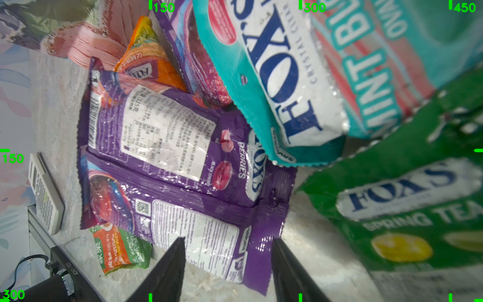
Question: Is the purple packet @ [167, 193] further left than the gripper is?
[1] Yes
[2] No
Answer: [1] Yes

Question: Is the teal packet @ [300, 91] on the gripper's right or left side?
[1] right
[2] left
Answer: [1] right

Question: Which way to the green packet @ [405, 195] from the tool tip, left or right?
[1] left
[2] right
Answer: [2] right

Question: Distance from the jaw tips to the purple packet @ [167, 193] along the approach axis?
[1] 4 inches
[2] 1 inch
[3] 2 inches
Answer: [2] 1 inch

